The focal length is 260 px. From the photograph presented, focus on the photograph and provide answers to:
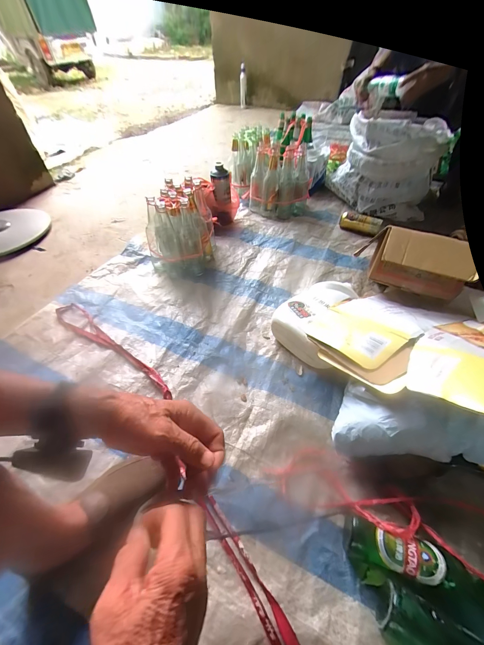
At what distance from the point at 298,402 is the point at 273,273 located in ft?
1.601

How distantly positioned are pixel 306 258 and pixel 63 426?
3.063 feet

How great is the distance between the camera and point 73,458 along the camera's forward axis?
0.296m

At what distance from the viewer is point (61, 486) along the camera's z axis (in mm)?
528

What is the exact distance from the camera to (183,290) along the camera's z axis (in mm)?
905

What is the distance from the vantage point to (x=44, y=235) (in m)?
1.189

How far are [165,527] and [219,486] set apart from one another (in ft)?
1.070

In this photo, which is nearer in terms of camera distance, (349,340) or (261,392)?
(349,340)

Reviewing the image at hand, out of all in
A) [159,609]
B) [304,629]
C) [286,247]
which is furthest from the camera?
[286,247]

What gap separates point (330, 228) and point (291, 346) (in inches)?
27.42

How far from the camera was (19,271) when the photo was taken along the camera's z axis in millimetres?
1009

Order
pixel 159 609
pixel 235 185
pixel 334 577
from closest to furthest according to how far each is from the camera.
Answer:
1. pixel 159 609
2. pixel 334 577
3. pixel 235 185

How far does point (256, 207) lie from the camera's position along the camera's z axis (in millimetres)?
1234

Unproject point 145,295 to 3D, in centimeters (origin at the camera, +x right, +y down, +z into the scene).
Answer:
(-33.4, -9.2, 89.9)

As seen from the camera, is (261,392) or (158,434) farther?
(261,392)

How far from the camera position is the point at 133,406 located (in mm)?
287

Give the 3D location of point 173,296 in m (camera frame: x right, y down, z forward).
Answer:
(-0.230, -0.087, 0.881)

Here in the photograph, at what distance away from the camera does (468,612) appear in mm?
395

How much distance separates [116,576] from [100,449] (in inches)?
16.96

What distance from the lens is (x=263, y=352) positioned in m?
0.735

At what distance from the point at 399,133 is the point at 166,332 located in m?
1.060

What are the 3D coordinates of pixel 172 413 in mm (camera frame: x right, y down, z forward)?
(-79, 104, 301)

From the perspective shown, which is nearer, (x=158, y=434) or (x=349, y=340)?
(x=158, y=434)
